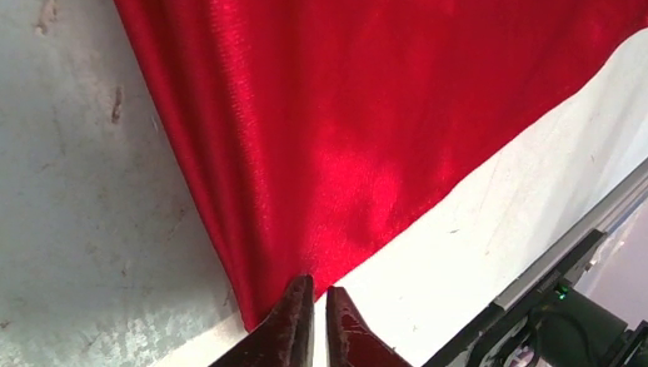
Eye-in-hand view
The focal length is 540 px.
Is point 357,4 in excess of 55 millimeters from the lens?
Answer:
Yes
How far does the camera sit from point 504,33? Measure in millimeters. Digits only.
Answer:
166
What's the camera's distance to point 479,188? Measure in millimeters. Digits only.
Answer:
222
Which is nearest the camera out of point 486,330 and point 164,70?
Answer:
point 164,70
